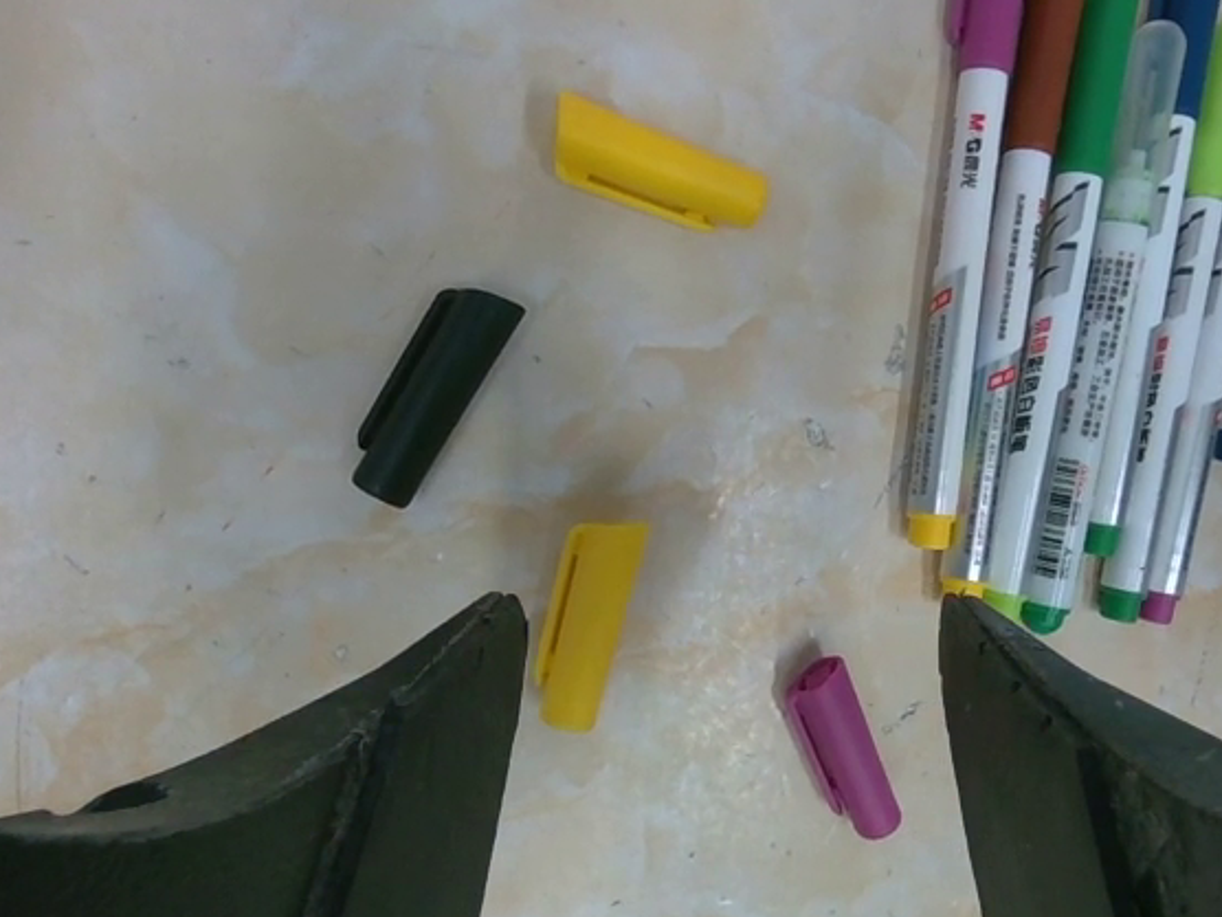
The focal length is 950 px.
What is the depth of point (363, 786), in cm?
8.4
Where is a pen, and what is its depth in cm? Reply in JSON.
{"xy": [990, 12], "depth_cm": 19.2}
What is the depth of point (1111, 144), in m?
0.205
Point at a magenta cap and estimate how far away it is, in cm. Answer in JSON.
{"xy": [820, 695], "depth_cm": 19.8}
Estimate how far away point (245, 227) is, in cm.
16.1
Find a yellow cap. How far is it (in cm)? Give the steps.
Pixel: (634, 166)
Opposite edges: (557, 133), (757, 218)
Size in pixels = sqrt((757 - 557)^2 + (218 - 133)^2) = 217 px
Actual size ≈ 4.0 cm
Distance = focal length * actual size / size in pixels = 950 * 4.0 / 217 = 17.5 cm
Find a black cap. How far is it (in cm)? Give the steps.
Pixel: (471, 319)
Opposite edges: (369, 494), (487, 293)
Size in pixels = sqrt((487 - 369)^2 + (494 - 293)^2) = 233 px
Actual size ≈ 4.0 cm
Distance = focal length * actual size / size in pixels = 950 * 4.0 / 233 = 16.3 cm
